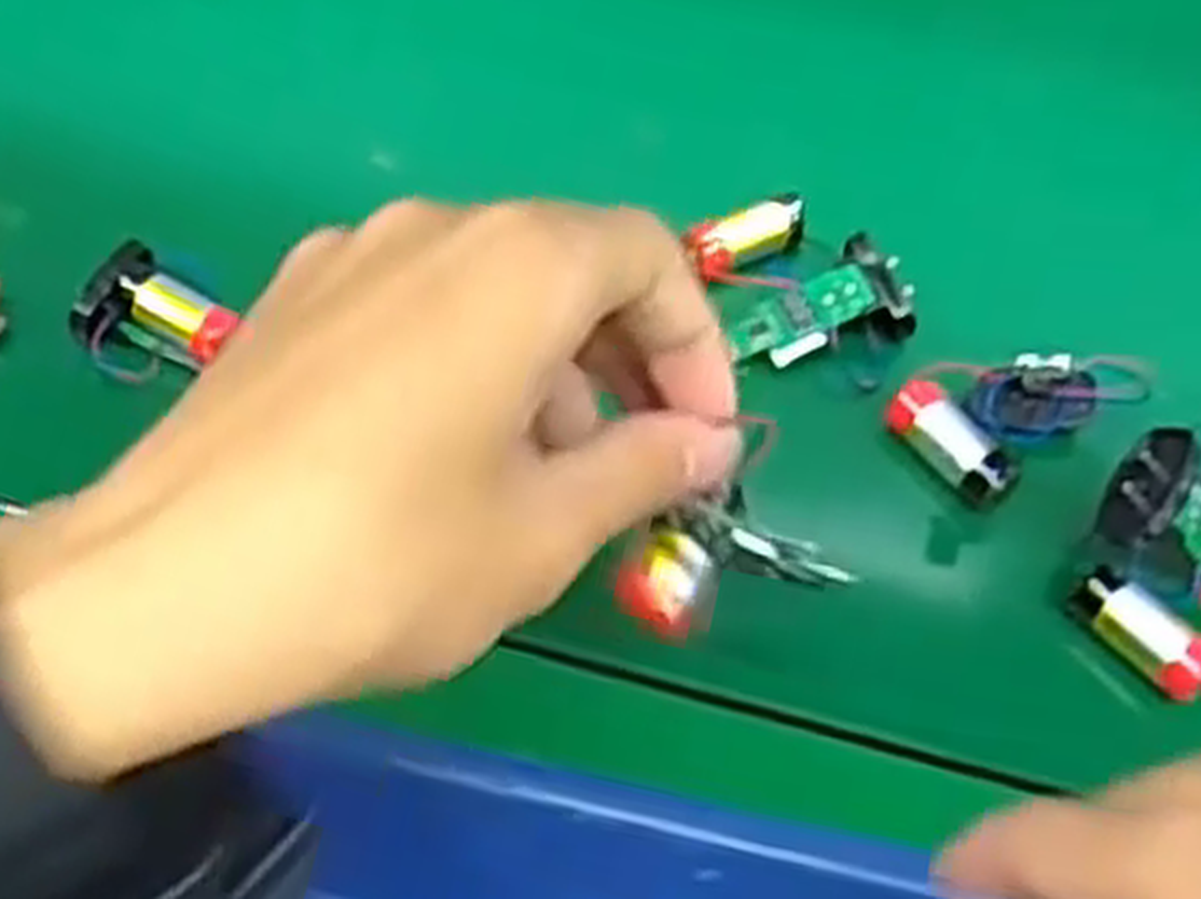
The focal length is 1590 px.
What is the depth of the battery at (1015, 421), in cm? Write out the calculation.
Edge pixels: (953, 493), (1140, 363)
Physical size: about 6.2 cm
Size in the image = sqrt((1140 - 953)^2 + (493 - 363)^2) = 228 px
Depth = focal length * physical size / size in the image = 1590 * 6.2 / 228 = 43.2 cm
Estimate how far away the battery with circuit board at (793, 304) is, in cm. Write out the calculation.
Edge pixels: (733, 356), (913, 287)
Physical size: about 5.5 cm
Size in the image = sqrt((913 - 733)^2 + (356 - 287)^2) = 193 px
Depth = focal length * physical size / size in the image = 1590 * 5.5 / 193 = 45.3 cm
